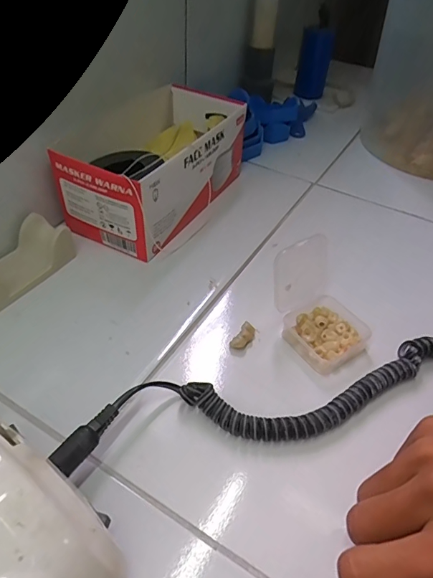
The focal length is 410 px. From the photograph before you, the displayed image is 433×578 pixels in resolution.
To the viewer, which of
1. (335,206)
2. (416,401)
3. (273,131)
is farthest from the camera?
(273,131)

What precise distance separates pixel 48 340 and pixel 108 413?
0.105 m

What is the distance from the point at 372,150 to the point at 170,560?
538 millimetres

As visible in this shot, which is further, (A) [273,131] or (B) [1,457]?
(A) [273,131]

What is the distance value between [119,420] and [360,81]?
26.18 inches

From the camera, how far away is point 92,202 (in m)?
0.369

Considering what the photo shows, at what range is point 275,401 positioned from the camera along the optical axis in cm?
29.3

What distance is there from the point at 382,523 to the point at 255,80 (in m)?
0.596

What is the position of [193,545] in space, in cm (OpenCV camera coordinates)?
(-1.3, 14.3, 23.1)

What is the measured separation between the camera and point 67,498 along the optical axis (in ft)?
0.633

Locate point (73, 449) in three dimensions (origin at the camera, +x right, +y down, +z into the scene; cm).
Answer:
(-8.0, 9.0, 23.1)

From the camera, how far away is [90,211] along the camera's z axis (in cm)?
37.8

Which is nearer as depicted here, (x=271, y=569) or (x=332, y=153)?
(x=271, y=569)

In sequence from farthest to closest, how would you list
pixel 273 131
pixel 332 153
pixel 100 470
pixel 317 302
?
pixel 332 153 → pixel 273 131 → pixel 317 302 → pixel 100 470

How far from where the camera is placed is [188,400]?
27.8 cm

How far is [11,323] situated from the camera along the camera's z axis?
0.333 meters

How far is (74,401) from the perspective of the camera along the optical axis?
28.9cm

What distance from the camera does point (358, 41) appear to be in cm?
83.4

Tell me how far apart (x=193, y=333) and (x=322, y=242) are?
4.93 inches

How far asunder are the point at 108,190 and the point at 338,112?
1.480 feet

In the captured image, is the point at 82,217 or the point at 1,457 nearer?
the point at 1,457

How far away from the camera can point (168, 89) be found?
0.480 m

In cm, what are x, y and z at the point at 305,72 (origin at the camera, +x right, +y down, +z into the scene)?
(14.6, -35.5, 67.9)
